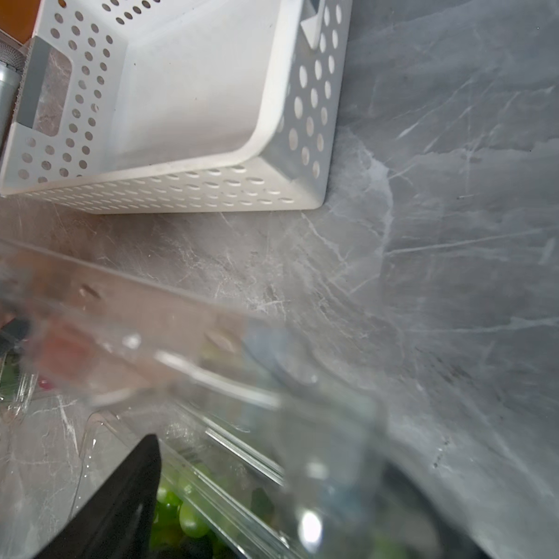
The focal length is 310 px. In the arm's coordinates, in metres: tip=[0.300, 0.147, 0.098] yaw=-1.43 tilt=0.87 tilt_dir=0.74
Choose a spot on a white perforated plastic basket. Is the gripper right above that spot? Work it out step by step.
White perforated plastic basket: at (198, 113)
Spot straight below the gripper: (354, 407)
Error right in the image ~ -0.124 m
Error up in the image ~ 0.215 m
Image right, in the arm's axes = (cos(yaw), sin(yaw)) = (cos(-1.43), sin(-1.43)) = (0.140, -0.990)
Image up, in the arm's axes = (-sin(yaw), cos(yaw)) = (0.990, 0.140)
Move = error right * image right + error up * image up = -0.124 * (0.140, -0.990) + 0.215 * (0.990, 0.140) = (0.195, 0.153) m
Target = tip + move = (0.300, 0.147) + (0.195, 0.153) = (0.495, 0.300) m
Length of the move = sqrt(0.195**2 + 0.153**2) = 0.248 m
Lined up (within 0.02 m)? 0.248 >= 0.02, so no
